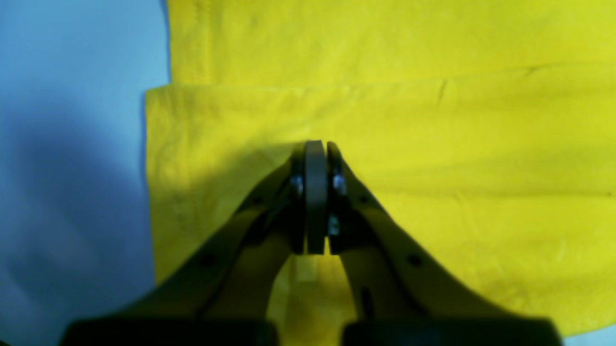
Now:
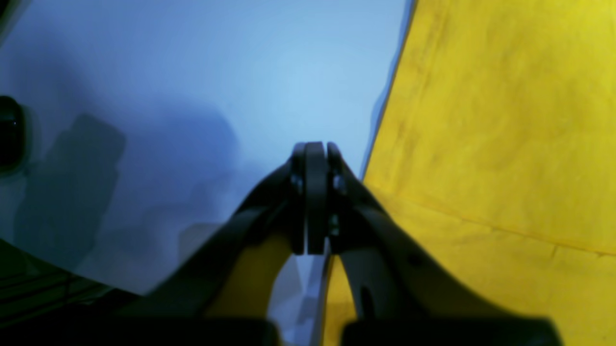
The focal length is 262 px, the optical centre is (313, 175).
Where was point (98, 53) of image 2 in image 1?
out of view
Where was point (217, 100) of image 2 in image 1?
out of view
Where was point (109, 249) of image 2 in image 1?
out of view
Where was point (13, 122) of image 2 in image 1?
out of view
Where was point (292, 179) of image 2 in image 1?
on the gripper
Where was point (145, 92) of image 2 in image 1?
out of view
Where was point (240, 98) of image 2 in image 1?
out of view
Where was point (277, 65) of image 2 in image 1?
out of view
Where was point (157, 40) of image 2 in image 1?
out of view
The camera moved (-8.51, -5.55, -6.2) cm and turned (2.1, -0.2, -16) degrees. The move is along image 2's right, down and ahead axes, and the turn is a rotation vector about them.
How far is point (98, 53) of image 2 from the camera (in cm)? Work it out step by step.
In image 1: out of view, so can't triangulate
Depth by eye ≈ 21.8 cm
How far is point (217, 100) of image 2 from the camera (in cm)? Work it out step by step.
In image 1: out of view, so can't triangulate
Depth by eye ≈ 19.6 cm
